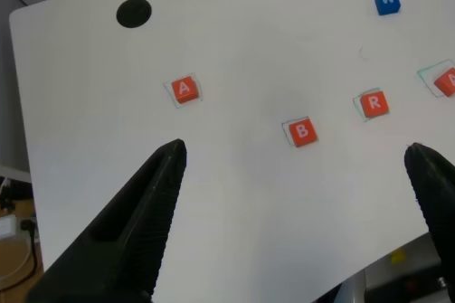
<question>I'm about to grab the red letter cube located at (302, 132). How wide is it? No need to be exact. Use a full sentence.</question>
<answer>The true width of the red letter cube located at (302, 132) is 3 centimetres.</answer>
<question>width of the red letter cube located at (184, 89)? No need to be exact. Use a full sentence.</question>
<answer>Measured across, the red letter cube located at (184, 89) comes to 3 centimetres.</answer>
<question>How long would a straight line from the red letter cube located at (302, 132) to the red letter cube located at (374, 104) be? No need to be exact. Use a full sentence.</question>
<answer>From the red letter cube located at (302, 132) to the red letter cube located at (374, 104) it is 11 centimetres.</answer>
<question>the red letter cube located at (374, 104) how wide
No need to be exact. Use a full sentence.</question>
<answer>Side to side, the width of the red letter cube located at (374, 104) is about 3 centimetres.</answer>
